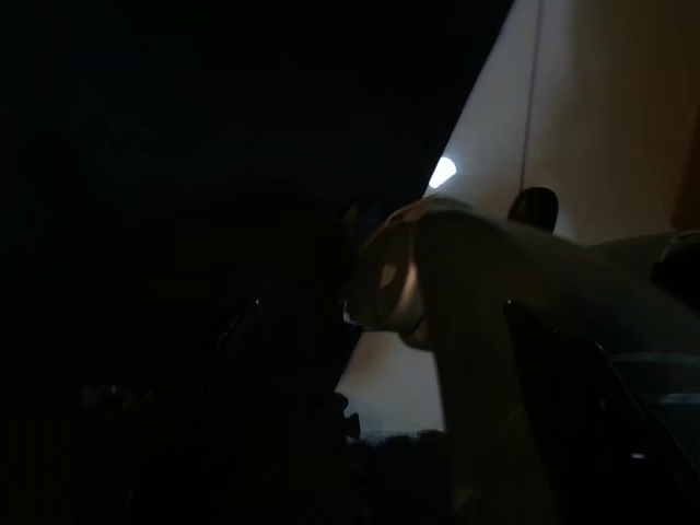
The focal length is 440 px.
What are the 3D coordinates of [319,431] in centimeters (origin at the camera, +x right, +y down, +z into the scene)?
(-3.9, 24.0, 62.6)

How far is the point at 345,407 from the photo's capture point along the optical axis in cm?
65.7

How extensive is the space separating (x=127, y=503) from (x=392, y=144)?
0.553 m

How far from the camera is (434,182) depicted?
59.3cm

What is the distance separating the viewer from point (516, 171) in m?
0.601

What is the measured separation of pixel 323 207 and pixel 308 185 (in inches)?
1.33

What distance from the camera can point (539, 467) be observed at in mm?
87

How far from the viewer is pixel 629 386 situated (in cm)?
7.0

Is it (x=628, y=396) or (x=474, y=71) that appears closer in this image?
(x=628, y=396)

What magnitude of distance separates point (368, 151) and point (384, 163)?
0.027 meters

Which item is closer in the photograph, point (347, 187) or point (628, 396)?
point (628, 396)

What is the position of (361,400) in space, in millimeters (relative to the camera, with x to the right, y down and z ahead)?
(21, 205, 653)

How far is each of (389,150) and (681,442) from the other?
539mm

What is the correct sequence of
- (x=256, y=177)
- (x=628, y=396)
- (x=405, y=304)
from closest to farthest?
(x=628, y=396)
(x=405, y=304)
(x=256, y=177)

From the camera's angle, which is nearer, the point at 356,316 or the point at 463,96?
the point at 356,316

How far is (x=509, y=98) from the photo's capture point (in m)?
0.580

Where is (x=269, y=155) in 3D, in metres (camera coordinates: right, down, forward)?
(-0.097, -0.135, 0.548)

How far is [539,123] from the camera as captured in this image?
59.0 cm

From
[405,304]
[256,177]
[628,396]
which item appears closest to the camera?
[628,396]

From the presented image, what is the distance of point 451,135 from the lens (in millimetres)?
579

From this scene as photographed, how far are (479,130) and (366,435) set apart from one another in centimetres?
46.9

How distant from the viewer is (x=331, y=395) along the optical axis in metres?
0.644

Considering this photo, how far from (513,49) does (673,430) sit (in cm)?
61.6
